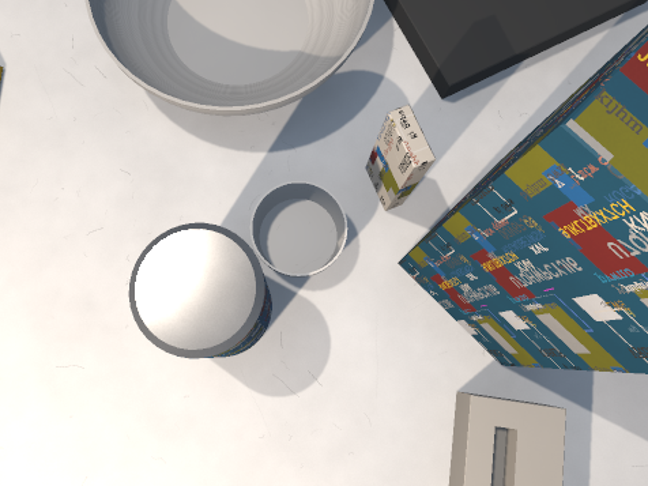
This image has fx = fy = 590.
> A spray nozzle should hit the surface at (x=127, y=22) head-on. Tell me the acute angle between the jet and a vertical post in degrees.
47
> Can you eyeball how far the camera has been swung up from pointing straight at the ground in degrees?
11
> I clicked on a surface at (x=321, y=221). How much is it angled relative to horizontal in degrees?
1
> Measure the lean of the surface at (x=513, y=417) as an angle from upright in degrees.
90
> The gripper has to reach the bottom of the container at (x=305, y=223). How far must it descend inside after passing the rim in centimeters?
2.9
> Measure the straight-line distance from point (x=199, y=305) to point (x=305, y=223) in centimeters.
14.5
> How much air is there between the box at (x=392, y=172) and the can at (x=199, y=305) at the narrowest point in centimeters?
9.8
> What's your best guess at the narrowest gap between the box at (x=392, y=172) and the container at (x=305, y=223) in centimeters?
3.2
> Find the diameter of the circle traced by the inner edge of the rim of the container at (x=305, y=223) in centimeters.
6.0
